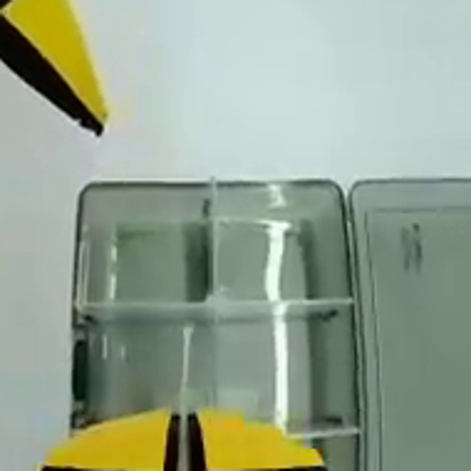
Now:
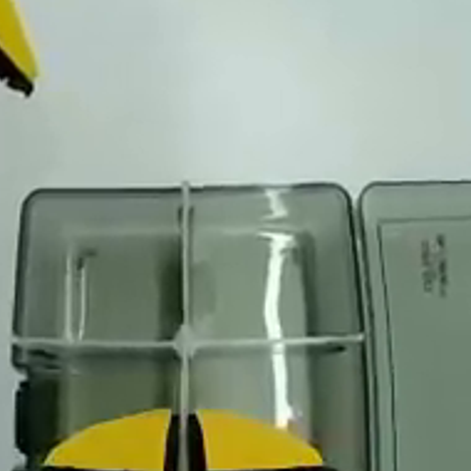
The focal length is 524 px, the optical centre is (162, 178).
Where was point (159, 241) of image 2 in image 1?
[189, 226]
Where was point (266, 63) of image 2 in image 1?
[275, 75]
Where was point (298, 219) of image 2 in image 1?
[298, 209]
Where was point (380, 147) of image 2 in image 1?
[371, 149]
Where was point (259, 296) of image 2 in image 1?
[261, 274]
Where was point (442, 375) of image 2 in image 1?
[419, 339]
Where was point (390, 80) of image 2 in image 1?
[381, 92]
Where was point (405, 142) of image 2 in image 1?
[392, 145]
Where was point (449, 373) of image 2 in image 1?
[425, 338]
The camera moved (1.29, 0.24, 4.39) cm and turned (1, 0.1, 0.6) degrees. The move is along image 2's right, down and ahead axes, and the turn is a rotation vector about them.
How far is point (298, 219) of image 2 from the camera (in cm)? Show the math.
Match in image 1: (298, 209)
Lens distortion: small
With the camera's turn undone = (298, 209) rotated by (-1, -0.1, -0.6) degrees = (298, 217)
Shift in y = 217 − 219 = -2 px, too small to triangulate
Estimated depth ≈ 18.7 cm
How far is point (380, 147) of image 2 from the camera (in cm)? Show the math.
Match in image 1: (371, 149)
Lens distortion: too large to triangulate
Estimated depth ≈ 23.1 cm
